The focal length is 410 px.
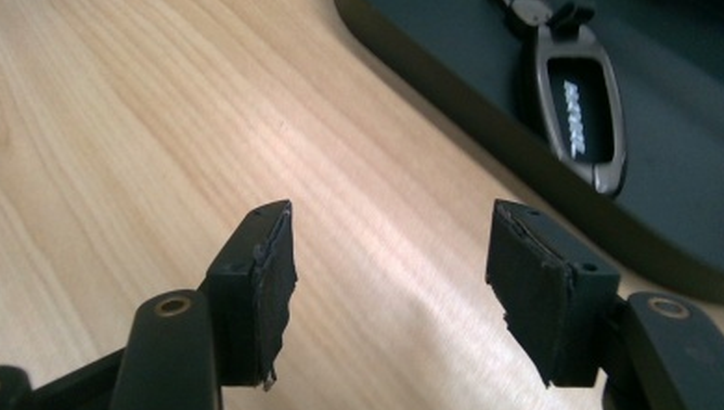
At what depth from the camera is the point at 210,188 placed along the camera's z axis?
0.18 meters

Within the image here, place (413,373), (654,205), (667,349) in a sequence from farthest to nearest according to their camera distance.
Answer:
(654,205), (413,373), (667,349)

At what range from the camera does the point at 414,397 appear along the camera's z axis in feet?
0.48

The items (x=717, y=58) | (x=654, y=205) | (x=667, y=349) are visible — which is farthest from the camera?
(x=717, y=58)

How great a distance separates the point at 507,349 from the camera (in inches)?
5.99

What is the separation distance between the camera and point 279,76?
0.20m

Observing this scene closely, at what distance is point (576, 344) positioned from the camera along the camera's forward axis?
0.07 metres

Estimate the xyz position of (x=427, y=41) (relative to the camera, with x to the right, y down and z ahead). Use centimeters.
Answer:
(3.4, -8.5, 21.1)

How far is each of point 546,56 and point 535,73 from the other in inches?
0.41

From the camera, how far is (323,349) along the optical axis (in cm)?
15.2

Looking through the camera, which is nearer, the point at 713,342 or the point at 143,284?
the point at 713,342

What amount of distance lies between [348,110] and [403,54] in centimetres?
3.6

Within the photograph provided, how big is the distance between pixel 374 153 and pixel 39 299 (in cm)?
15.2

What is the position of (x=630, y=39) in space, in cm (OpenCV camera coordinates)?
(13.9, -8.6, 20.9)

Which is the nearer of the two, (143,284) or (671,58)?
(143,284)

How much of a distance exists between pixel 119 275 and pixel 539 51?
0.682 ft

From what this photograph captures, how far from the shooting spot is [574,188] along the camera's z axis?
156 millimetres

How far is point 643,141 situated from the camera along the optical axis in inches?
7.32

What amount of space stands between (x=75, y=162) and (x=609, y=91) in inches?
9.66

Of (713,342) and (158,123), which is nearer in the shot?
(713,342)

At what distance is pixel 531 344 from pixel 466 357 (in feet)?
0.25

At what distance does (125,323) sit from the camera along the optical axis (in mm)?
157

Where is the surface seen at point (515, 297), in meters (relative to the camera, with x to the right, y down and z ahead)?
(0.033, 0.020, 0.087)
